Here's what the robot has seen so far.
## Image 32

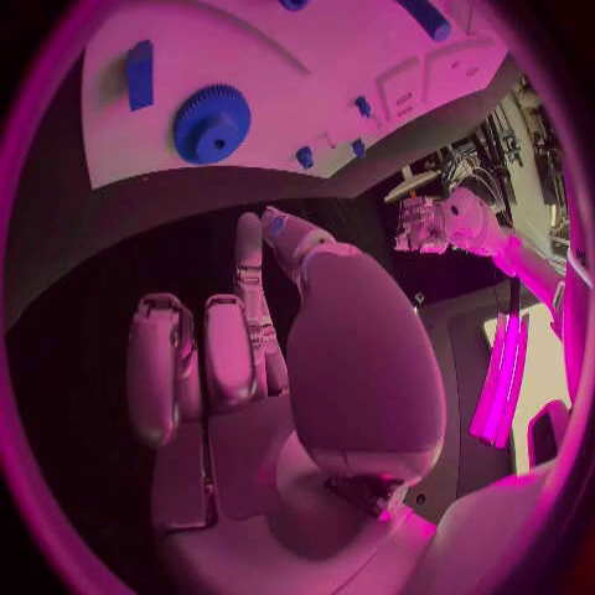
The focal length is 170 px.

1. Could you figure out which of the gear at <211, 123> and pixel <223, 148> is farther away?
pixel <223, 148>
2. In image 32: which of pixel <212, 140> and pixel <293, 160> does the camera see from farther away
pixel <293, 160>
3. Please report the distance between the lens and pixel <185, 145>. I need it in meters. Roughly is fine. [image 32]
0.09 metres
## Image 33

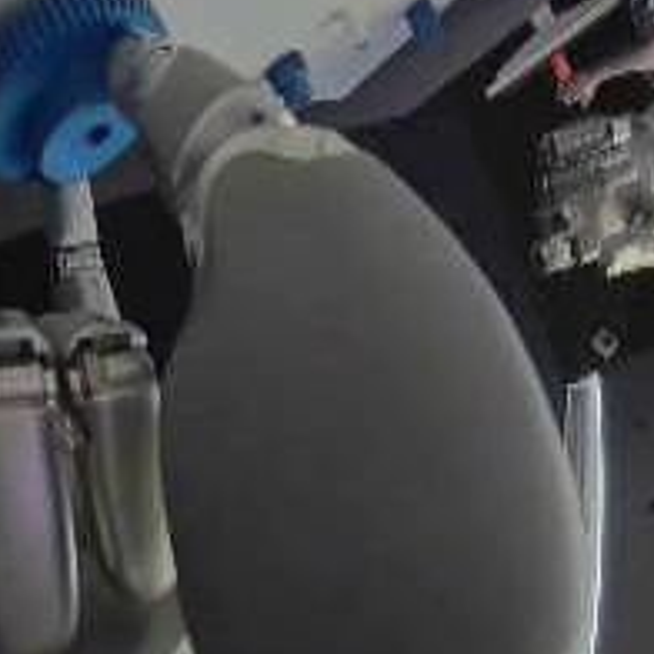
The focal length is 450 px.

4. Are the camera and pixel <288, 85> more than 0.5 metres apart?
no
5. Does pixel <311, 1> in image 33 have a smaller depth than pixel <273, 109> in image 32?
no
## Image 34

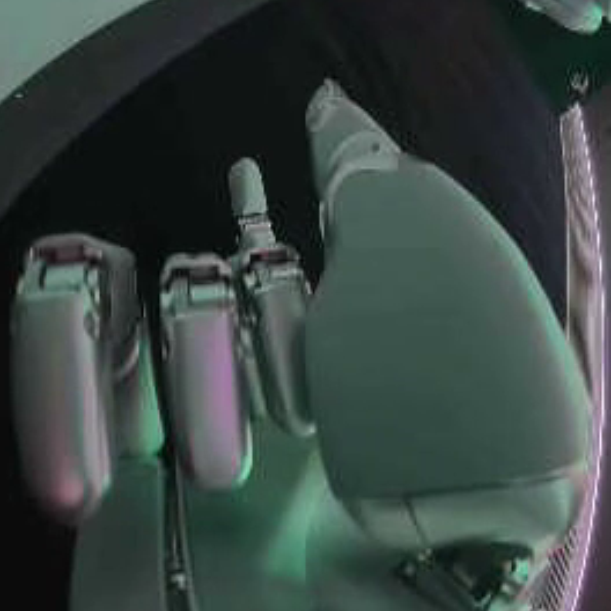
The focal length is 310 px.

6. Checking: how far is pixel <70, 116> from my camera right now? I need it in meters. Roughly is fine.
0.20 metres
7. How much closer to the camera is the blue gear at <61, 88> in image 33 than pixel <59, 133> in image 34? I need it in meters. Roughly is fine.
0.10 metres
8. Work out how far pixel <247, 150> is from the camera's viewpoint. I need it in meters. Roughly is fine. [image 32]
0.15 metres
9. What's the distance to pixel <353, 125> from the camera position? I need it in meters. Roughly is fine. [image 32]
0.18 metres
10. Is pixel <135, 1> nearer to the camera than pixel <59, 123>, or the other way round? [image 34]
pixel <135, 1>
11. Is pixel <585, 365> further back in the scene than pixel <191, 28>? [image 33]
yes
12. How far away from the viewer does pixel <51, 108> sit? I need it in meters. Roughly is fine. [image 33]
0.10 metres
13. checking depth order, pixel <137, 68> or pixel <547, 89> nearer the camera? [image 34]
pixel <137, 68>
